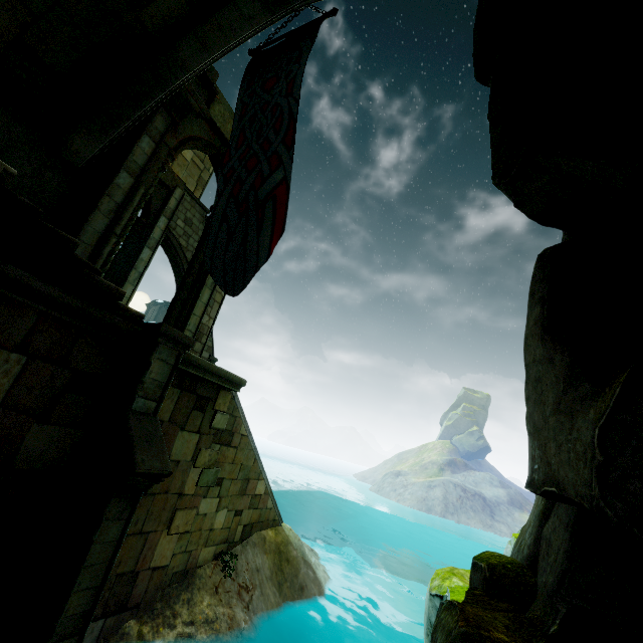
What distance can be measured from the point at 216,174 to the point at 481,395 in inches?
3154

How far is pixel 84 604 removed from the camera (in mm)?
4297

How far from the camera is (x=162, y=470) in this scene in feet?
15.7

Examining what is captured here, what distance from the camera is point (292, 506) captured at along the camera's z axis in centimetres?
4781

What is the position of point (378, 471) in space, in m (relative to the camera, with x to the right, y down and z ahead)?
(12.77, 33.78, 72.31)

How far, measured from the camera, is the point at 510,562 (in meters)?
2.58

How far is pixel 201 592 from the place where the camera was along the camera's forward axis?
711cm

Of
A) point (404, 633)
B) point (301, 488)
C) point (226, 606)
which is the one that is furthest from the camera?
point (301, 488)

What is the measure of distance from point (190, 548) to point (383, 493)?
150ft

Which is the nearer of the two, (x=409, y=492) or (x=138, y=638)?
(x=138, y=638)

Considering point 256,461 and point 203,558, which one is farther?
point 256,461

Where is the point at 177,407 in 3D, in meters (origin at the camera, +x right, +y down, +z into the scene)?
(-2.99, 1.78, 6.66)

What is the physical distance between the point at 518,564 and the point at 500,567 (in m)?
0.17

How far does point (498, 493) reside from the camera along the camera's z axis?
45281 millimetres

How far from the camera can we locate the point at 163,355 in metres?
5.60

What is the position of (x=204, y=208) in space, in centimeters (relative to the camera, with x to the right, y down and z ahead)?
(-532, -514, 1462)

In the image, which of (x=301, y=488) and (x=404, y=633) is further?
(x=301, y=488)

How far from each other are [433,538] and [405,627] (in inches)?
1166

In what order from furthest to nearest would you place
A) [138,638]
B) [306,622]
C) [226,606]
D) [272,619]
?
[306,622], [272,619], [226,606], [138,638]

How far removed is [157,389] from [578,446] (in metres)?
5.76

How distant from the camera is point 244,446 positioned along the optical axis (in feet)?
28.5

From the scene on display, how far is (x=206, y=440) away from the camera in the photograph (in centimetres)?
744

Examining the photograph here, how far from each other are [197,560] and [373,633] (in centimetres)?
602
